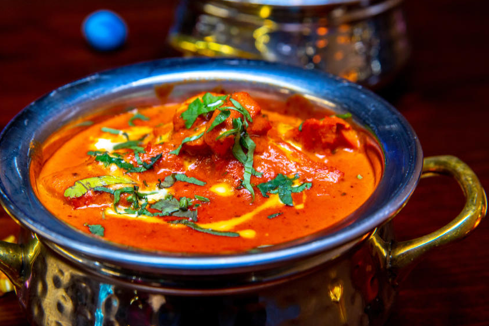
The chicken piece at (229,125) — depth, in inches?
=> Approx. 11.3 in
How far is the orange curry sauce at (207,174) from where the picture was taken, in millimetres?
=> Approx. 293 mm
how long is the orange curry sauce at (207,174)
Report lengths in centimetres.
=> Approx. 11.6 cm
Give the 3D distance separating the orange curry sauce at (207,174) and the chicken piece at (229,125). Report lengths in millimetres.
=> Approx. 18 mm
